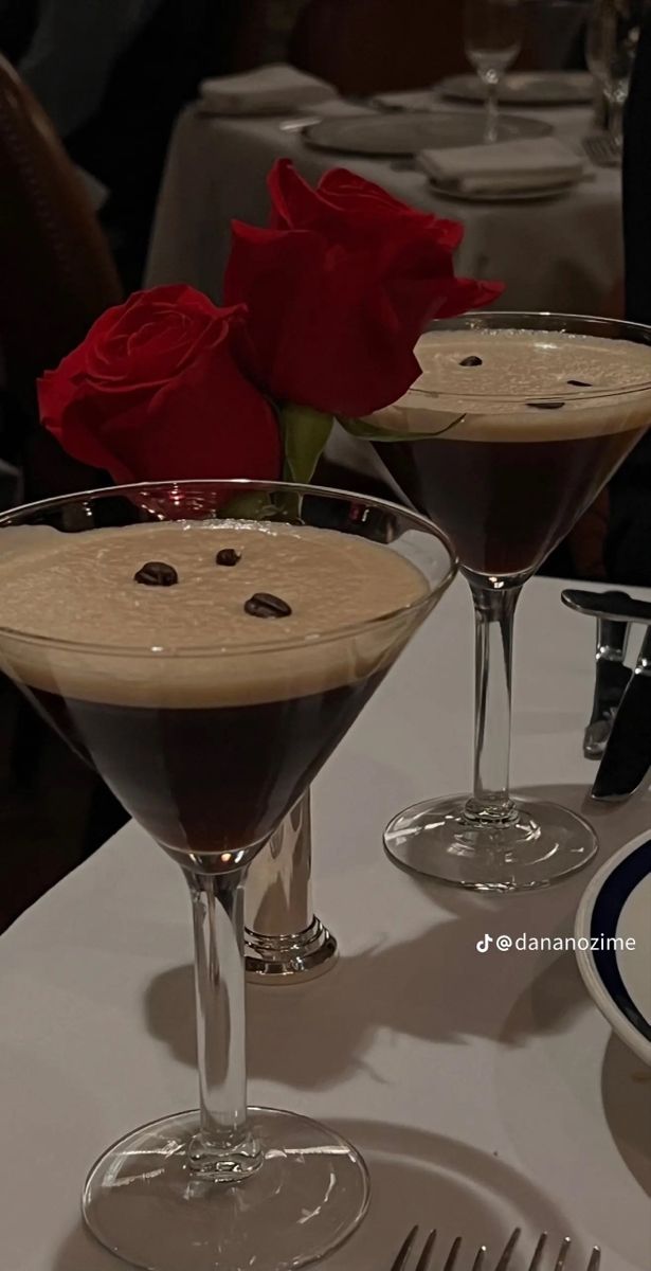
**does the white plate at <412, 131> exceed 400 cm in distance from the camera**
Nope

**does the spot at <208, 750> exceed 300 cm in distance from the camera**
Nope

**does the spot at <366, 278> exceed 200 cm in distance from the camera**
Nope

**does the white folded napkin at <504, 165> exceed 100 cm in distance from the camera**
Yep

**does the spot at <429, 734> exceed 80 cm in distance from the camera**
Yep

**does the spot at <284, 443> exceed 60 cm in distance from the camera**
Yep

